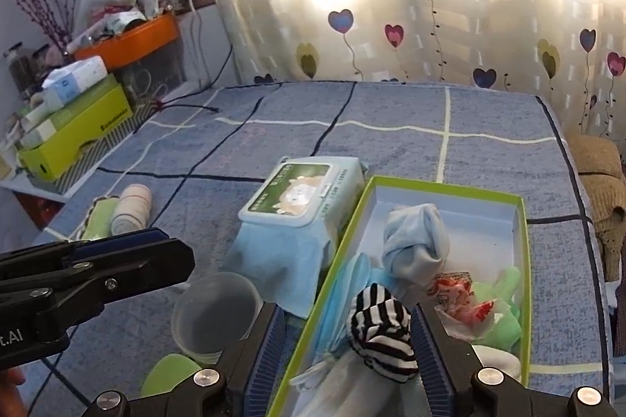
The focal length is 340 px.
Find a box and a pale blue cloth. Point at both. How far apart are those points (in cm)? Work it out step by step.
Box: at (486, 224), depth ≈ 31.9 cm
Pale blue cloth: at (415, 237), depth ≈ 25.2 cm
Offset in the image plane ≈ 8.7 cm
Depth offset = 31.9 − 25.2 = 6.7 cm
Total distance = √(offset in the image plane² + depth offset²) = √(8.7² + 6.7²) = 11.0 cm
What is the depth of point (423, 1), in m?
0.55
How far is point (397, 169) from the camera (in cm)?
39.6
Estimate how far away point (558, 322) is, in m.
0.23
